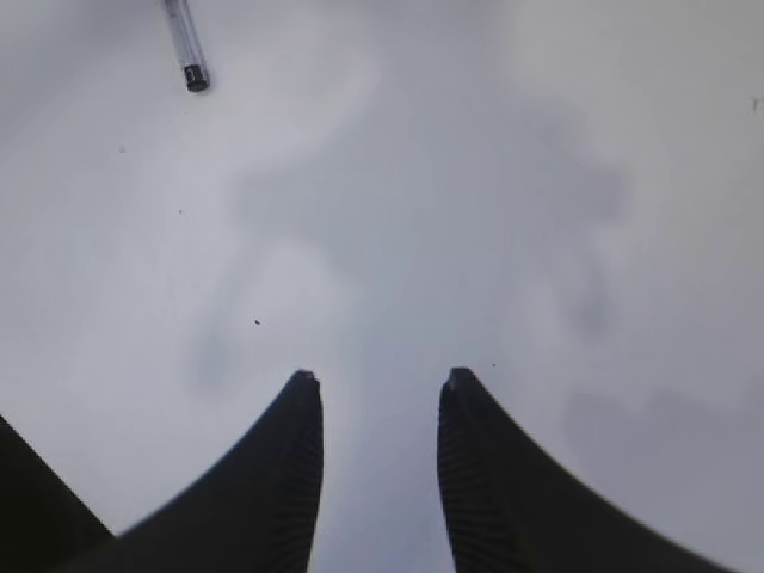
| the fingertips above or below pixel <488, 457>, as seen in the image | above |
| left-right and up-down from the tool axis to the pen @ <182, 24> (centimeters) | left by 8.0 / up by 6.2 |
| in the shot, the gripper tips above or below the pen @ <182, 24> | below |
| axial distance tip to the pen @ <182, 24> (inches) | 6.9 |
